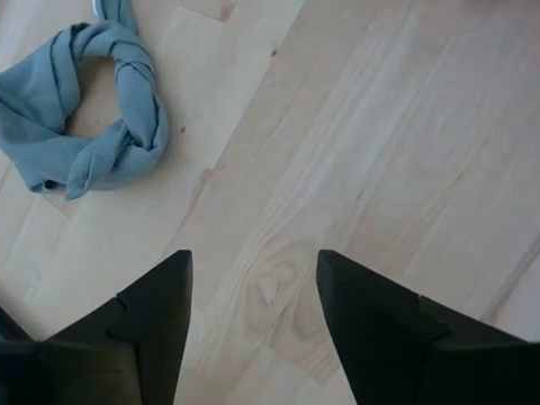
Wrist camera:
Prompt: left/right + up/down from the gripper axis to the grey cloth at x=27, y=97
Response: 0.172 metres left, 0.038 metres up

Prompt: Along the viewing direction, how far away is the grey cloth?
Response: 0.296 metres

